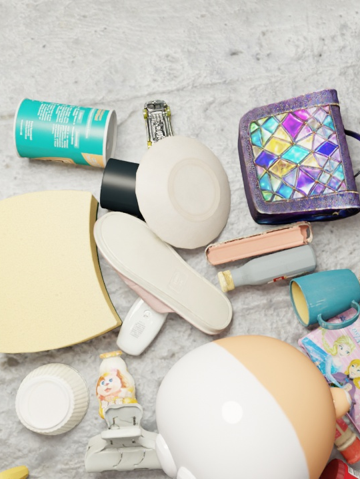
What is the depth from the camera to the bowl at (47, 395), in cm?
97.0
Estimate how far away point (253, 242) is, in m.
1.002
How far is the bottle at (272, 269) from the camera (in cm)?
102.9
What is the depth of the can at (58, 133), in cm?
101.3
